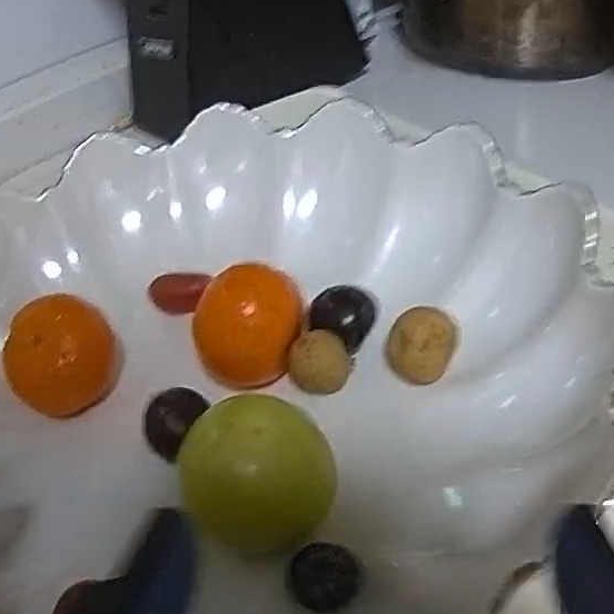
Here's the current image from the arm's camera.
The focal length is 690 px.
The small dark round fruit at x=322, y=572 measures 0.9 inches across.
